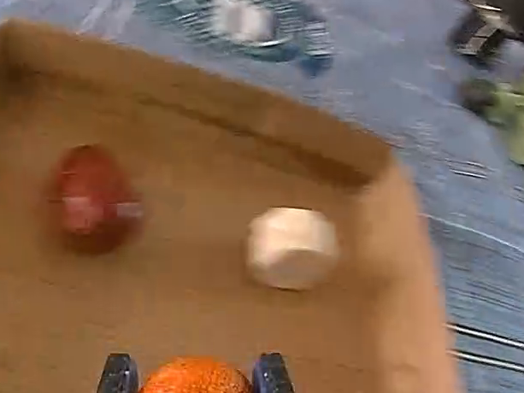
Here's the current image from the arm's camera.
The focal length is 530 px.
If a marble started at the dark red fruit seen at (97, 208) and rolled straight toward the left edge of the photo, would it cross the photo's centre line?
No.
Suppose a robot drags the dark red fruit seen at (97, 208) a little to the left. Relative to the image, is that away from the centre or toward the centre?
Away from the centre.
